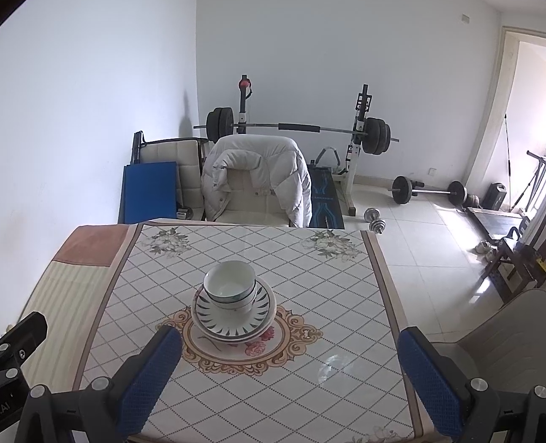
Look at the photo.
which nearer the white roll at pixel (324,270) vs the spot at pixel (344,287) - Not in frame.
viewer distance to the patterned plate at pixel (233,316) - 58.2 cm.
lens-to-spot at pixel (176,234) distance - 85.2 cm.
